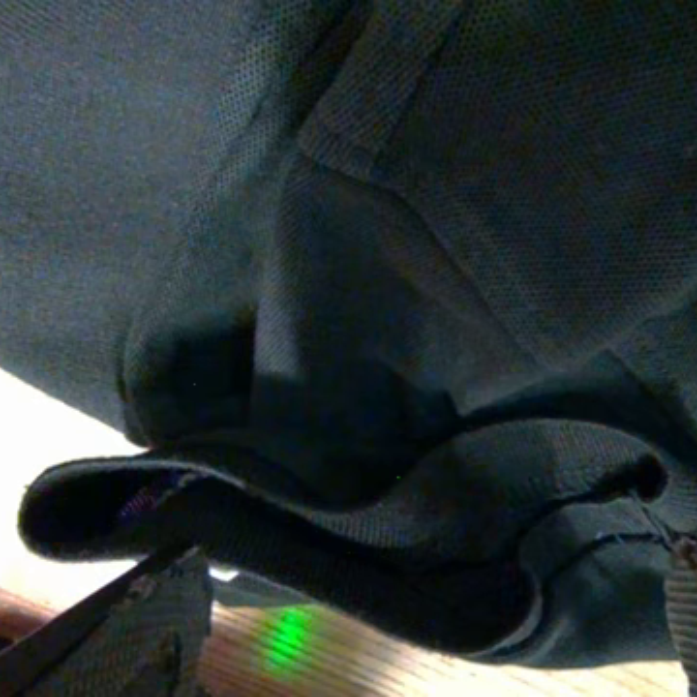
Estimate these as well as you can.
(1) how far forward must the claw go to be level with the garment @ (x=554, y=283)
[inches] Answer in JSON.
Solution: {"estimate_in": 0.9}
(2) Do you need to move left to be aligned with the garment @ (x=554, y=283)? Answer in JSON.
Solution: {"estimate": false}
